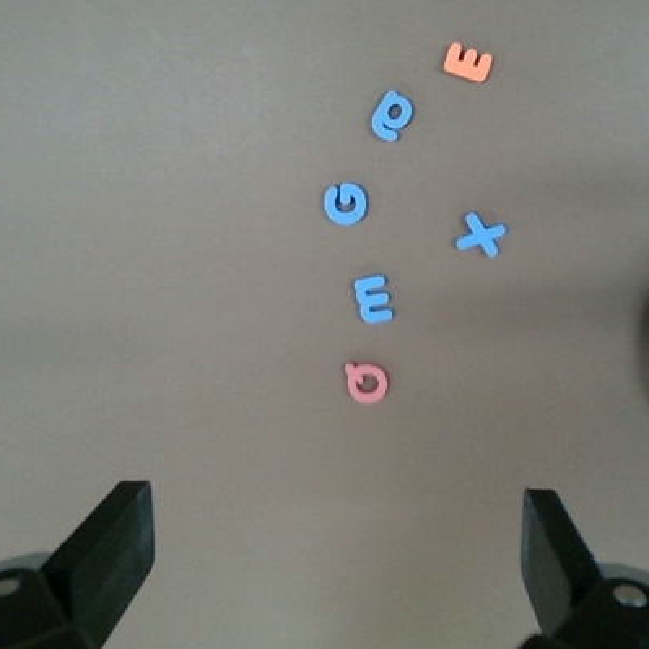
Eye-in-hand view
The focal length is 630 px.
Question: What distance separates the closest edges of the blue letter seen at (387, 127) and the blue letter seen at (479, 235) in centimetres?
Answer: 8 centimeters.

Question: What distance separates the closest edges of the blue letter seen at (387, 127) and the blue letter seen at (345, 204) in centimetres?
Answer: 4 centimeters.

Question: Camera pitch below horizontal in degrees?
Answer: 72 degrees.

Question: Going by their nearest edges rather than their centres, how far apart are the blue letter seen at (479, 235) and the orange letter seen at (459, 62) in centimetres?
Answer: 10 centimeters.

